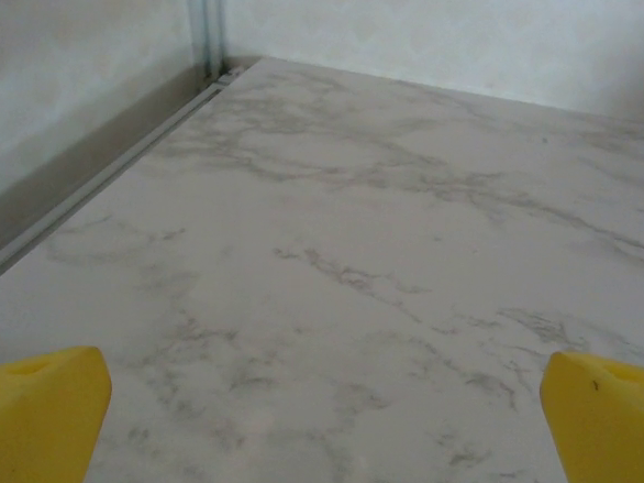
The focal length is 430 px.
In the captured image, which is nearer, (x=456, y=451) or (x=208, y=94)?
(x=456, y=451)

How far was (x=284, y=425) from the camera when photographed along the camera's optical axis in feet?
0.632

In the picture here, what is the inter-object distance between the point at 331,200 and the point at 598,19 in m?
0.338

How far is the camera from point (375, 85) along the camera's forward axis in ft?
1.607

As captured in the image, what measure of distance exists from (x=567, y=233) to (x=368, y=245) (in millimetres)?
149

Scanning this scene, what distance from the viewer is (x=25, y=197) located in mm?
335

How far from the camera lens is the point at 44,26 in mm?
320

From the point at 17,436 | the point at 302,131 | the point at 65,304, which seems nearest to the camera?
the point at 17,436

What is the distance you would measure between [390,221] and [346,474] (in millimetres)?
173

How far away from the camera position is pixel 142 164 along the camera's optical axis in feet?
1.113

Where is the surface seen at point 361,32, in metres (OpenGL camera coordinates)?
(0.045, 0.239, -0.489)

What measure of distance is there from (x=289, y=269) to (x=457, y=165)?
19.1 cm

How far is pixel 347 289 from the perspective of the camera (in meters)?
0.256

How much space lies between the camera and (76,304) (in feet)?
0.769

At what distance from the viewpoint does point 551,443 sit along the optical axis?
19.4 centimetres

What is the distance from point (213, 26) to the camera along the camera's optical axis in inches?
20.30

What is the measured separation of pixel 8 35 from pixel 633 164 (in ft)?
1.710

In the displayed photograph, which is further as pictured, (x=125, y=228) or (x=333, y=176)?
(x=333, y=176)

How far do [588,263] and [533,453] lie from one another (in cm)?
15.1

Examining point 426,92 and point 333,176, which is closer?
point 333,176

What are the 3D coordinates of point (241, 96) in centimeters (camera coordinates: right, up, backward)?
(-8.4, 15.1, -44.6)

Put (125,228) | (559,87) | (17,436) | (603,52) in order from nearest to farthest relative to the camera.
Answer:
1. (17,436)
2. (125,228)
3. (603,52)
4. (559,87)

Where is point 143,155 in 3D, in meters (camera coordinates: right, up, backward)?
(-0.151, 0.073, -0.362)
